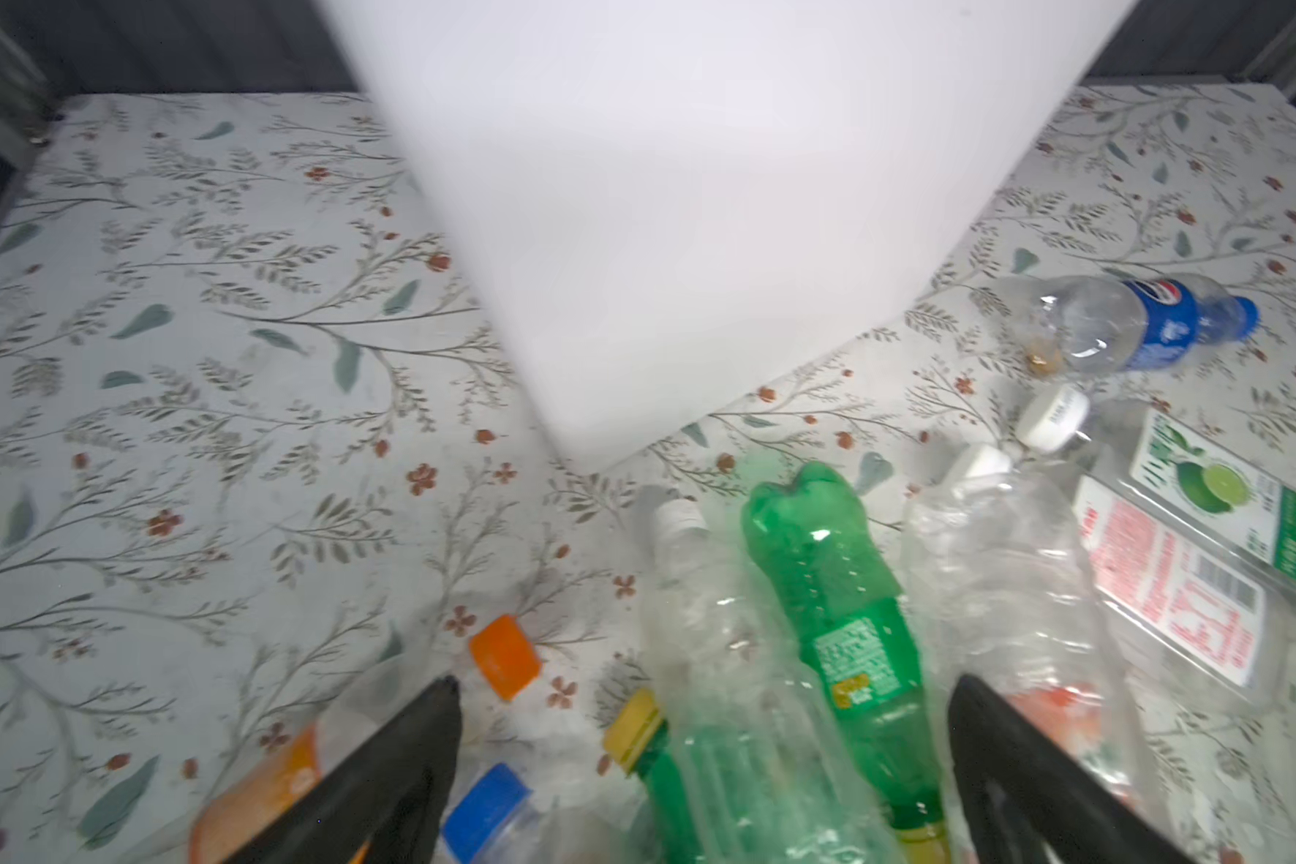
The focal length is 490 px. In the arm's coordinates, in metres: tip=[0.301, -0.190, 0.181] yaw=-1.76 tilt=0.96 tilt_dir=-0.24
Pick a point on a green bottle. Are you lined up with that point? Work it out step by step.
Green bottle: pixel (822, 564)
Spot straight below the gripper: (678, 710)
Offset right in the picture ~ 0.065 m
Offset up in the picture ~ 0.054 m
Picture right, in the arm's axes = (cos(yaw), sin(yaw)) = (cos(-1.76), sin(-1.76)) = (-0.188, -0.982)
Picture up, in the arm's axes = (-sin(yaw), cos(yaw)) = (0.982, -0.188)
Move = offset right * picture right + offset up * picture up = 0.065 * (-0.188, -0.982) + 0.054 * (0.982, -0.188) = (0.041, -0.074) m
Goal = tip + move = (0.301, -0.190) + (0.041, -0.074) = (0.342, -0.264) m
Distance to move = sqrt(0.041**2 + (-0.074)**2) = 0.085 m
Lined up (within 0.02 m)? 0.085 >= 0.02, so no
